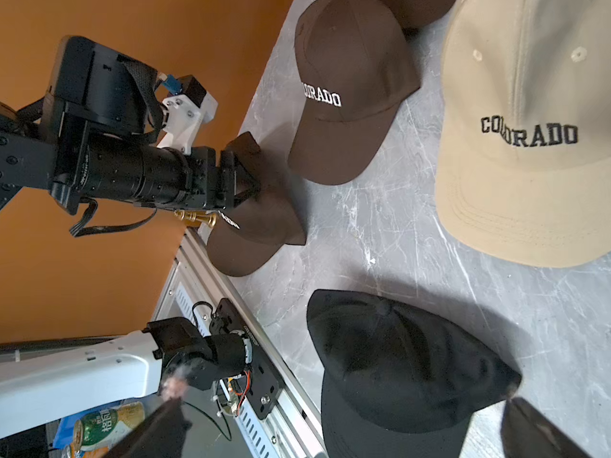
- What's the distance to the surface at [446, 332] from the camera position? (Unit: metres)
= 0.281
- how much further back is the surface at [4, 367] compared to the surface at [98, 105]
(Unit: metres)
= 0.071
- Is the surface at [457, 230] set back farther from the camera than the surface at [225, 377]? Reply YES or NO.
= NO.
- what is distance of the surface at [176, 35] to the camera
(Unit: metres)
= 0.567
